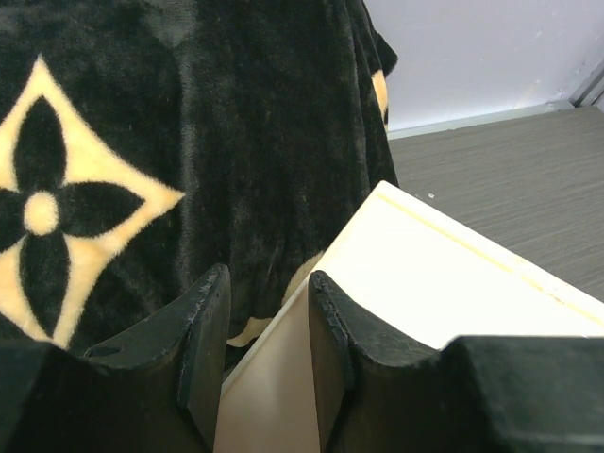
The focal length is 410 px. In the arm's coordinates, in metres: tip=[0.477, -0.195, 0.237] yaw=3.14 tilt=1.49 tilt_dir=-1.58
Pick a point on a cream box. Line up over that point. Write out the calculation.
Cream box: at (458, 284)
Going straight down, the gripper lands at: (242, 406)
Gap right in the picture ~ 0.068 m
Gap up in the picture ~ -0.005 m, ignoring height (the point only appears above the landing spot because of the viewpoint)
Picture right, in the arm's axes = (cos(yaw), sin(yaw)) = (cos(3.14), sin(3.14)) = (-1.000, 0.002)
Picture up, in the arm's axes = (-sin(yaw), cos(yaw)) = (-0.002, -1.000)
Move = gap right * picture right + gap up * picture up = 0.068 * (-1.000, 0.002) + (-0.005) * (-0.002, -1.000) = (-0.068, 0.005) m
Target = tip + move = (0.477, -0.195) + (-0.068, 0.005) = (0.409, -0.190) m
Length of the move = sqrt((-0.068)**2 + 0.005**2) = 0.068 m
Lined up before the move (within 0.02 m)? 0.068 >= 0.02, so no
